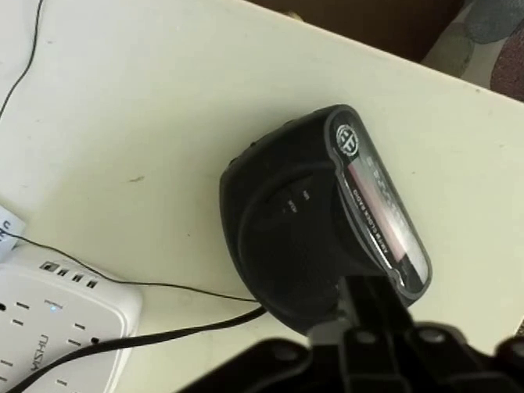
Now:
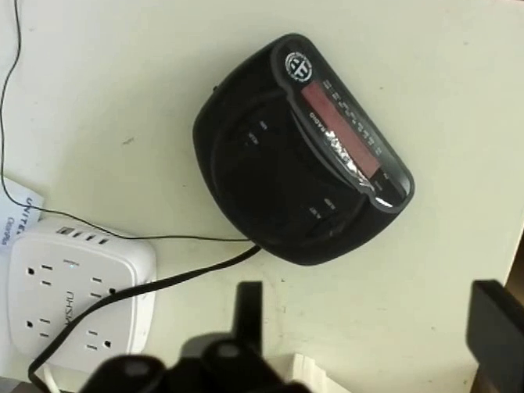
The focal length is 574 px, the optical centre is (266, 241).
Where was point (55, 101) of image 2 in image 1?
[62, 122]
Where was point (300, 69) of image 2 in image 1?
[348, 143]
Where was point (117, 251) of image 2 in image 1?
[108, 298]
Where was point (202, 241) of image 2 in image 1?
[197, 294]
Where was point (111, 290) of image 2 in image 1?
[94, 339]
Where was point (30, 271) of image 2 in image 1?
[0, 307]
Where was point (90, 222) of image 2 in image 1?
[75, 258]
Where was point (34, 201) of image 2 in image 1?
[13, 225]
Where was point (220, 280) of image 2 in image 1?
[209, 338]
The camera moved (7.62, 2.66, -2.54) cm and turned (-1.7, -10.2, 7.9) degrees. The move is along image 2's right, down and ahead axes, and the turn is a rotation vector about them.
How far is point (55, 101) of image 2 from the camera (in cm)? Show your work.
In image 1: (62, 122)
Lens distortion: small
Without the rotation = (62, 122) rotated by (1.7, 10.2, -7.9) degrees = (156, 131)
Parallax in x = 156 − 55 = 101 px
Pixels from centre = 156 − 266 = -110 px
Depth = (focal length × move right − pixels from centre × move ahead) / parallax = (574 × 7.62 − (-110) × (-2.54)) / 101 = (4373.88 − 279.4) / 101 = 4094.48 / 101 = 40.5 cm
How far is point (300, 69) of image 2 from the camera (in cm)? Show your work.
In image 1: (348, 143)
Lens distortion: small
Without the rotation = (348, 143) rotated by (1.7, 10.2, -7.9) degrees = (440, 103)
Parallax in x = 440 − 300 = 140 px
Pixels from centre = 440 − 266 = 174 px
Depth = (focal length × move right − pixels from centre × move ahead) / parallax = (574 × 7.62 − 174 × (-2.54)) / 140 = (4373.88 − (-441.96)) / 140 = 4815.84 / 140 = 34.4 cm
